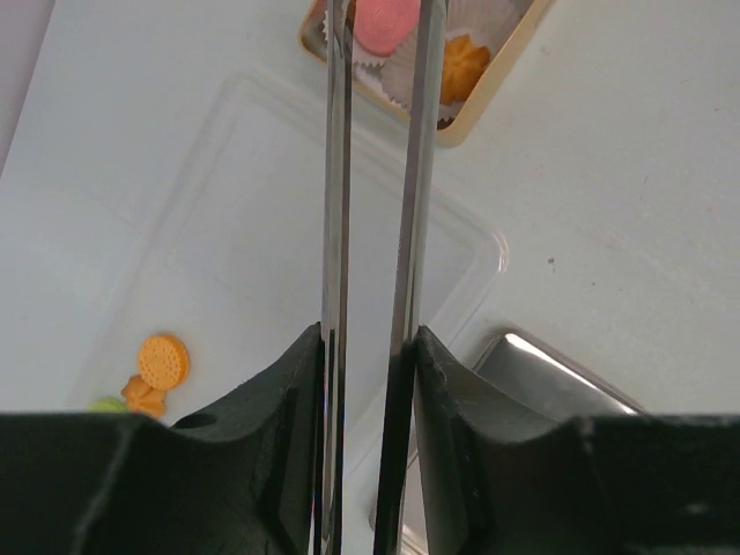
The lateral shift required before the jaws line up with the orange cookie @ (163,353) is 0.17 m to the left.
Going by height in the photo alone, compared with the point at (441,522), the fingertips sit higher.
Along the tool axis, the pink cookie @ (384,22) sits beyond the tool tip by 0.23 m.
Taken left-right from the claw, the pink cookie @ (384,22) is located 0.01 m to the right.
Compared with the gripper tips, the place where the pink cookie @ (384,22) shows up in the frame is higher.
